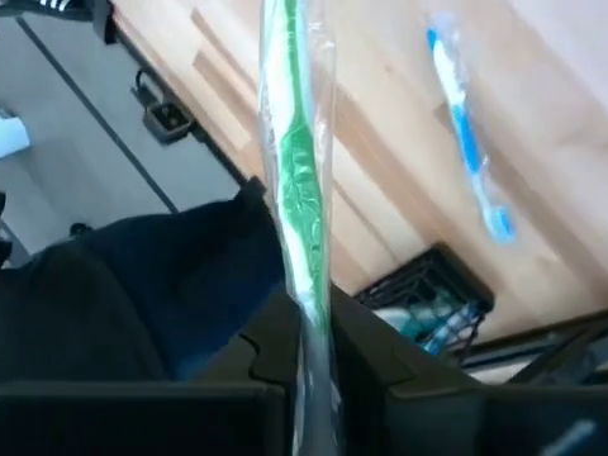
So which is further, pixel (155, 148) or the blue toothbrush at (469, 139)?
Pixel (155, 148) sits farther back.
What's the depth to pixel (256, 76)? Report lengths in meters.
Depth: 0.438 m.
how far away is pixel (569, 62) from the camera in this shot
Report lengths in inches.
11.5 in.
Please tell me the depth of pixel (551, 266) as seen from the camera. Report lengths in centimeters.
36.5 cm, roughly.
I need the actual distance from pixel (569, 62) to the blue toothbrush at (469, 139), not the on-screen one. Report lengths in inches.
Estimated: 3.2 in.
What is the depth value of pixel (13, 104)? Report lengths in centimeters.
Close to 266.1 cm.
